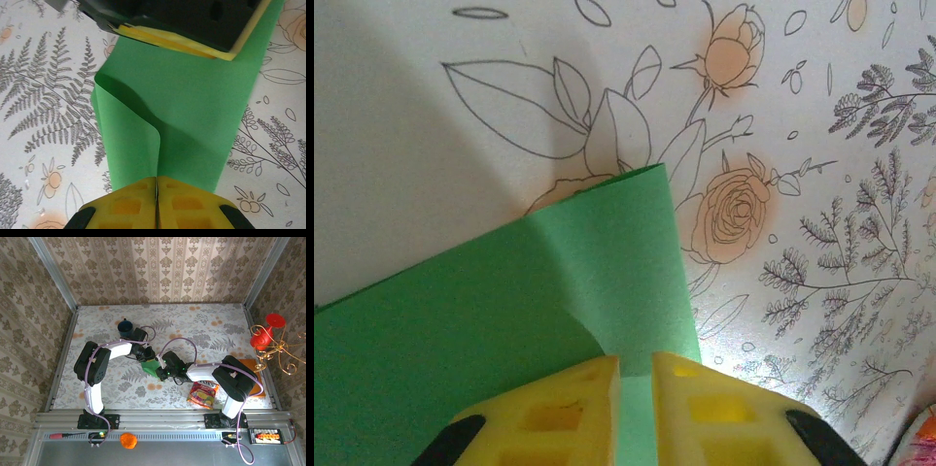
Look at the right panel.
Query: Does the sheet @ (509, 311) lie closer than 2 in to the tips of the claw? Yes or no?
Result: Yes
